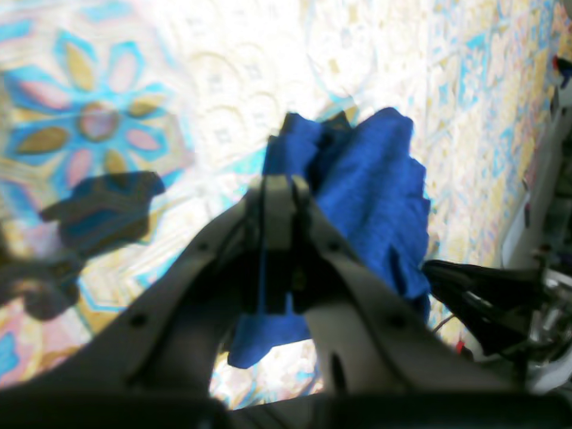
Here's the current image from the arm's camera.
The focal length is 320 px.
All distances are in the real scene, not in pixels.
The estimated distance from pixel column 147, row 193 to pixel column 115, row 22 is 0.08 m.
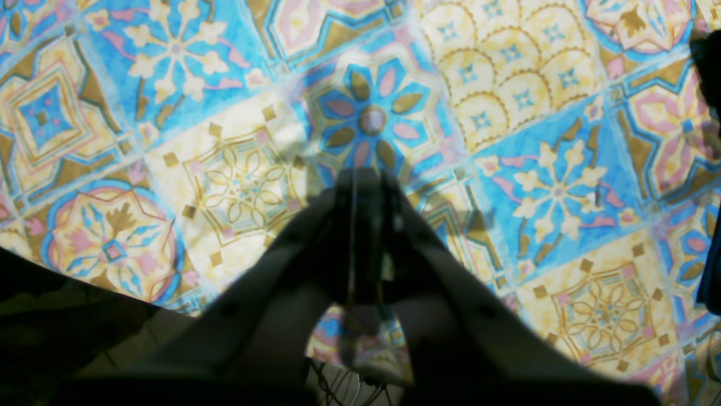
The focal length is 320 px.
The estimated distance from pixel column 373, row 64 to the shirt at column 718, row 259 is 0.26 m.
